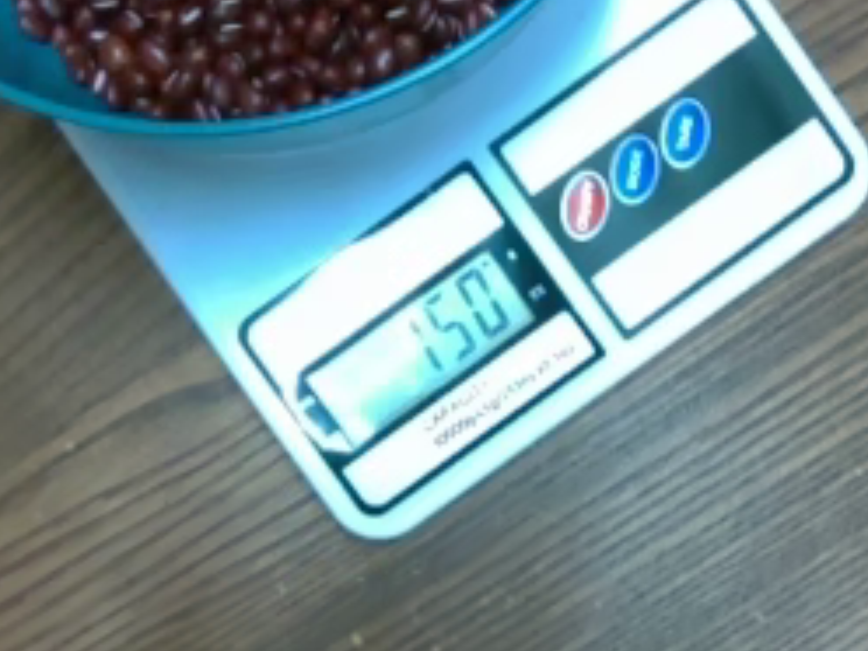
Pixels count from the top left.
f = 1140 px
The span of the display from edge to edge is 20 mm.
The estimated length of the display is 52 mm.
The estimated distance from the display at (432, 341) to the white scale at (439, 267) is 17 mm.
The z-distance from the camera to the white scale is 266 mm.
